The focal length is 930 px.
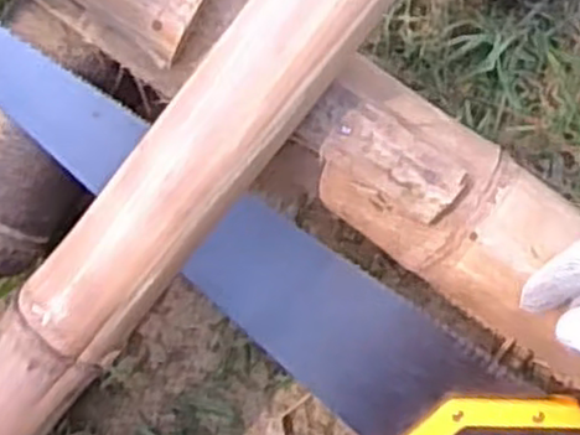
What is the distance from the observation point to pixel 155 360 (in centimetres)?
71.2

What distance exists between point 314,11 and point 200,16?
0.086 metres

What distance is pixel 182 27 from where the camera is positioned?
1.656ft

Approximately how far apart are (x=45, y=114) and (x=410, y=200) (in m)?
0.249

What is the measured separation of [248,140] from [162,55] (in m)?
0.080

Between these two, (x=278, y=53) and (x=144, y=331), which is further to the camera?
(x=144, y=331)

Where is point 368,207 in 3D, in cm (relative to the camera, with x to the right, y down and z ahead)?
(4.5, -0.6, 53.1)

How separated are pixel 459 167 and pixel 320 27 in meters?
0.117

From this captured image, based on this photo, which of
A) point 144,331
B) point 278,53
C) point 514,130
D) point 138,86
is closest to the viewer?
point 278,53

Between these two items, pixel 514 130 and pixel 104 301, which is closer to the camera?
pixel 104 301

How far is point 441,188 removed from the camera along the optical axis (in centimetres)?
51.0

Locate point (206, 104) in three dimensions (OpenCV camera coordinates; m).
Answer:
(-0.042, -0.058, 0.479)

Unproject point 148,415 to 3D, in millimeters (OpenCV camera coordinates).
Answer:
(-106, 149, 722)

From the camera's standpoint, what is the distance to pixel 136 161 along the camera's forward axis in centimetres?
49.5

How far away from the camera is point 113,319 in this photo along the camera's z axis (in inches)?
19.89

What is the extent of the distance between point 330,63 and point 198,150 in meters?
0.080

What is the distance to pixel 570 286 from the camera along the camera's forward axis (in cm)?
49.5

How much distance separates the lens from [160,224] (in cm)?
48.7

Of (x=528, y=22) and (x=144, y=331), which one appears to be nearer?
(x=528, y=22)

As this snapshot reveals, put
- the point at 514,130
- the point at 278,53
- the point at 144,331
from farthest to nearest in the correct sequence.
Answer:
1. the point at 144,331
2. the point at 514,130
3. the point at 278,53

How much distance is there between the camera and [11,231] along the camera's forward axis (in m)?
0.627

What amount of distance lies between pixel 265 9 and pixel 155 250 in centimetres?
13.7

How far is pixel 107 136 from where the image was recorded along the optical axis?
609 mm
